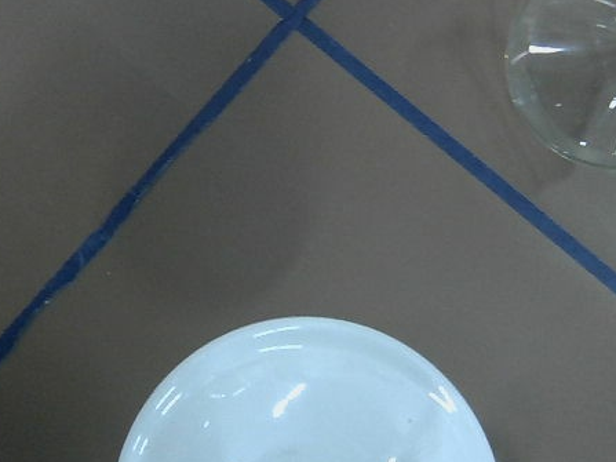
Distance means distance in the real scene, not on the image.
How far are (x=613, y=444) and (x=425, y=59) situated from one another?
0.800 feet

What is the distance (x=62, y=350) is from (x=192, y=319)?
0.232 feet

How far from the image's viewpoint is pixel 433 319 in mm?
366

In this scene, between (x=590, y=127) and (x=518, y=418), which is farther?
(x=590, y=127)

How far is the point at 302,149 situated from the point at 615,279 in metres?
0.196

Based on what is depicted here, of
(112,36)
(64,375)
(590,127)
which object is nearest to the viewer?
(64,375)

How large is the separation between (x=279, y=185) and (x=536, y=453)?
206 mm

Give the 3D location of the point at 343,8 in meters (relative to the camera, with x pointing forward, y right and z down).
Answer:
(0.381, 0.021, -0.132)

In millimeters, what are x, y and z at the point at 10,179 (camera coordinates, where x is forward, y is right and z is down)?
(342, -164, -28)

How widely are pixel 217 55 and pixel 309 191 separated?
95mm

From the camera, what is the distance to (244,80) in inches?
14.43

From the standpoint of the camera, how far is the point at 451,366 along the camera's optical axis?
1.196ft

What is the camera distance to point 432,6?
0.389m

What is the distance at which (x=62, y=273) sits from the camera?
0.340 meters

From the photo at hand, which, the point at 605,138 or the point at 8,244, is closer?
the point at 8,244

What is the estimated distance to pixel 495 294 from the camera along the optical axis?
37.3 cm

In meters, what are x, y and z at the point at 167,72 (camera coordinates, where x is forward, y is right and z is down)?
(0.361, -0.081, -0.091)

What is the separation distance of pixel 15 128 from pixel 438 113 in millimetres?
242

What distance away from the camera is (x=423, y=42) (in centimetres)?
38.5

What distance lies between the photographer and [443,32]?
388mm

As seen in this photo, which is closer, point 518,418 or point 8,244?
point 8,244

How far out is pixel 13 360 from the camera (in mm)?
332

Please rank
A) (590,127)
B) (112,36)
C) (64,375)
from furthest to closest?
(590,127) > (112,36) > (64,375)
